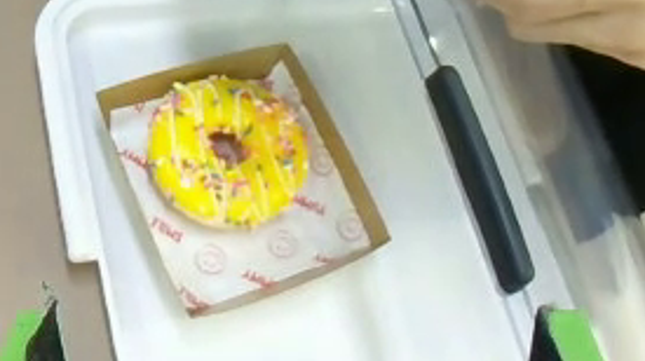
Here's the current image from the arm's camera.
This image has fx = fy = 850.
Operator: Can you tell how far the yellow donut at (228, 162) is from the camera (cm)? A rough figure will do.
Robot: 48
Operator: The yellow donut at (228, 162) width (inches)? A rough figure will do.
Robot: 4
